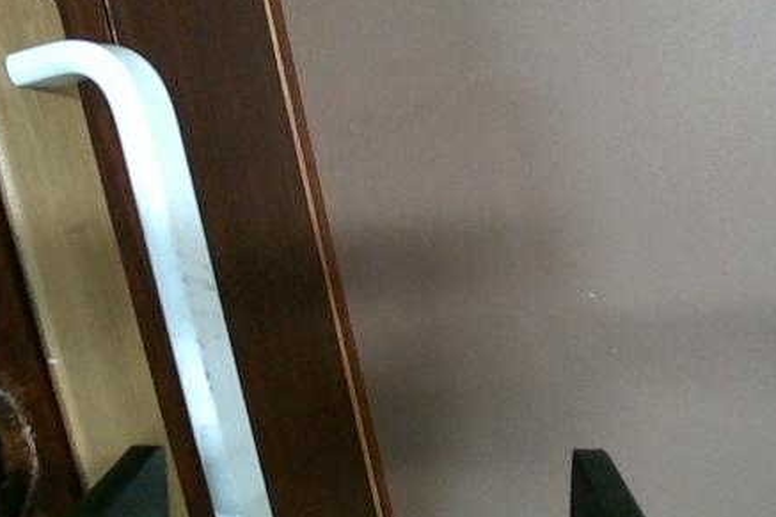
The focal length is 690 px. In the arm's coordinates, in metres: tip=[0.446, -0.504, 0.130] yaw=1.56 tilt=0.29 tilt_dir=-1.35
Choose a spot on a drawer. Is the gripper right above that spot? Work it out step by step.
Drawer: at (205, 166)
Going straight down, the gripper lands at: (479, 321)
Offset right in the picture ~ -0.076 m
Offset up in the picture ~ 0.072 m
Picture right, in the arm's axes = (cos(yaw), sin(yaw)) = (cos(1.56), sin(1.56)) = (0.011, 1.000)
Picture up, in the arm's axes = (-sin(yaw), cos(yaw)) = (-1.000, 0.011)
Move = offset right * picture right + offset up * picture up = -0.076 * (0.011, 1.000) + 0.072 * (-1.000, 0.011) = (-0.073, -0.075) m
Goal = tip + move = (0.446, -0.504) + (-0.073, -0.075) = (0.373, -0.579) m
Distance to move = sqrt((-0.073)**2 + (-0.075)**2) = 0.105 m
Lined up (within 0.02 m)? 0.105 >= 0.02, so no
